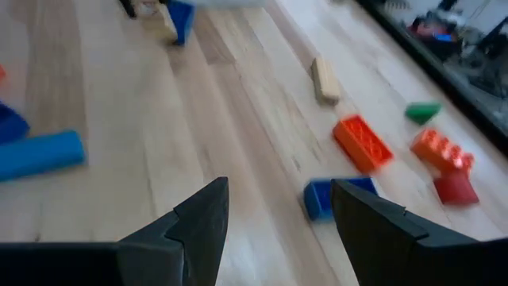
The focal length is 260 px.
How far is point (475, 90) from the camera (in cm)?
217.1
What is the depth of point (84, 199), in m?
0.195
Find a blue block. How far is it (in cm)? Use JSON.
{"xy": [36, 155], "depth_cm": 19.1}
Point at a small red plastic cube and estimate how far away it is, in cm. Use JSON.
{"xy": [456, 191], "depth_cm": 27.3}
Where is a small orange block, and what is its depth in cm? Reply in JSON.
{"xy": [366, 149], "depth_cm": 26.8}
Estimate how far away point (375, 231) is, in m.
0.073
